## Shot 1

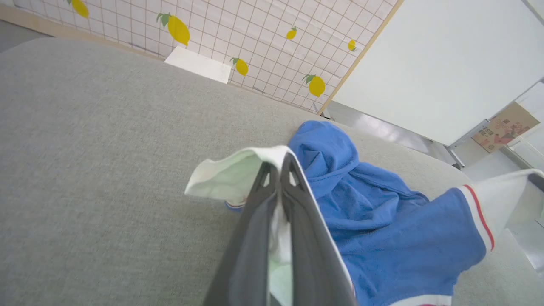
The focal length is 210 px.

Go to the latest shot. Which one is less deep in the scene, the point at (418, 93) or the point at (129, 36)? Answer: point at (129, 36)
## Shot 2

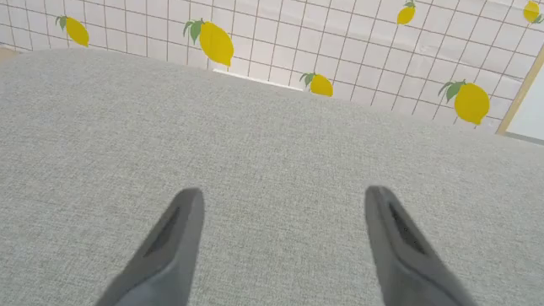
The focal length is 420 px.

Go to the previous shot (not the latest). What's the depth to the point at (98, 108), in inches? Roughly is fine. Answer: 9
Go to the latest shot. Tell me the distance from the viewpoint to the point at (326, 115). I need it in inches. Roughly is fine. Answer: 15
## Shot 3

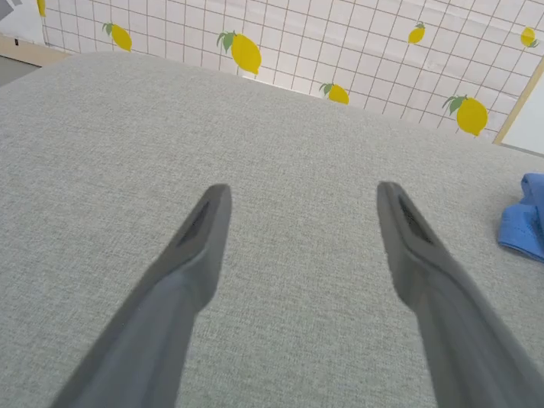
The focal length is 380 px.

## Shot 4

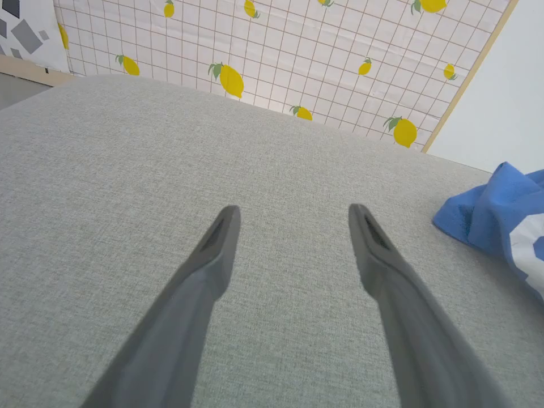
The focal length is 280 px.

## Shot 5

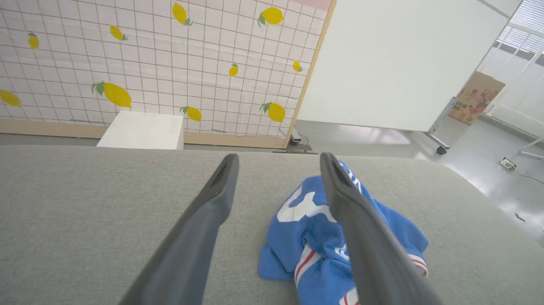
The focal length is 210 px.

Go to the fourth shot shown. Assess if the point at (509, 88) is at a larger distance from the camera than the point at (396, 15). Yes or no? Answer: yes
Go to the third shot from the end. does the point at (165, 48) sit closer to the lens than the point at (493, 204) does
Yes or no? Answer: no
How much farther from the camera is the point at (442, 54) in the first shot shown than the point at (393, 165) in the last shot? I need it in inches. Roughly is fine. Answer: 20
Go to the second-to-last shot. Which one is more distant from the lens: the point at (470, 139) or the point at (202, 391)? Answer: point at (470, 139)
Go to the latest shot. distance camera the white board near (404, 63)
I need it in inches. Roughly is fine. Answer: 43
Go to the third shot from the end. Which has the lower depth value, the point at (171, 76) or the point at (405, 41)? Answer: point at (171, 76)
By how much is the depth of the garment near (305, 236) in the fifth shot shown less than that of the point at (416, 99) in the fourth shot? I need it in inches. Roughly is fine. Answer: 23
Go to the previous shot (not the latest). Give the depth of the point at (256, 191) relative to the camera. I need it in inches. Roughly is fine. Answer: 9
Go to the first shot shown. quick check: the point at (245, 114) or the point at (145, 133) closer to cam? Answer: point at (145, 133)
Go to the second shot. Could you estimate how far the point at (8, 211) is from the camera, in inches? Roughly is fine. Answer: 9
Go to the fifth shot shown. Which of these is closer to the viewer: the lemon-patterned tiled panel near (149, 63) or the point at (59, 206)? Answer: point at (59, 206)
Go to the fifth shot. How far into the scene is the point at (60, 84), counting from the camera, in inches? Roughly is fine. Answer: 25
